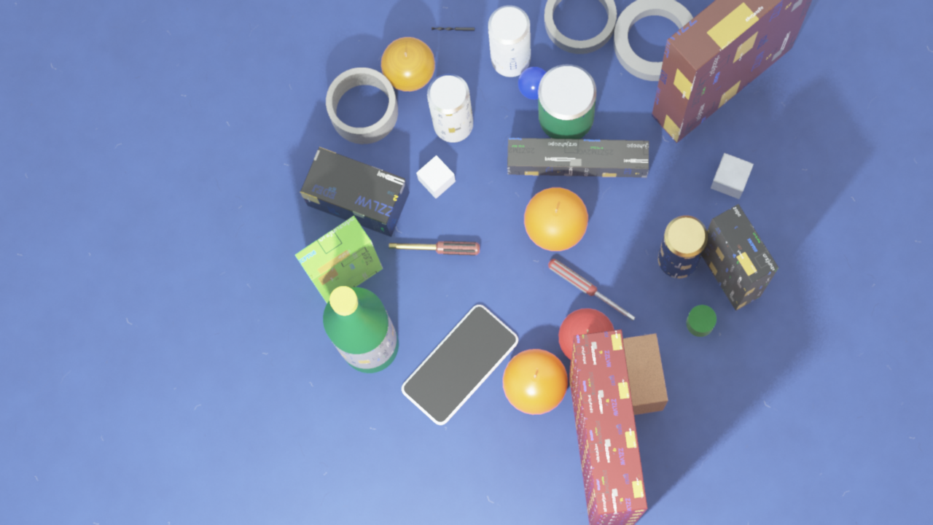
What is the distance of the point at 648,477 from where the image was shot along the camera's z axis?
2.139 metres

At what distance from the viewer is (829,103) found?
2235 mm

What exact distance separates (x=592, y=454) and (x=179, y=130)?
0.785 metres

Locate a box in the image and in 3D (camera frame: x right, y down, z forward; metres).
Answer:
(606,429), at (0.153, 0.183, 1.834)

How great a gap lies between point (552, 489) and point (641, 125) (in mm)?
497

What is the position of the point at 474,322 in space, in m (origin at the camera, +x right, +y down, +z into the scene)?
(0.011, 0.078, 2.184)

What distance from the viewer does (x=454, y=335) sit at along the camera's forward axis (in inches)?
85.89

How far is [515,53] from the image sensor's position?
2.172 meters

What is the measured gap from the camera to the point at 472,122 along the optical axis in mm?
2233

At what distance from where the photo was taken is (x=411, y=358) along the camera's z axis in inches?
86.05

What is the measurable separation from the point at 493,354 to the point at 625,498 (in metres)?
0.405

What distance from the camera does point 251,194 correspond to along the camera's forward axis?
2244 millimetres

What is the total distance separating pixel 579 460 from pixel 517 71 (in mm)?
522

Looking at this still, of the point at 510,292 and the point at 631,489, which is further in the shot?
the point at 510,292

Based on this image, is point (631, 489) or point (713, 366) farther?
point (713, 366)

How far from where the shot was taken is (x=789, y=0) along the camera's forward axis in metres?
1.986

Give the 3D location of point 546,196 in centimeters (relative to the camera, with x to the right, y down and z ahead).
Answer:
(10.2, -8.5, 215.4)

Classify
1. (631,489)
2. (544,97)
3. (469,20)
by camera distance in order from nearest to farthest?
(631,489) → (544,97) → (469,20)
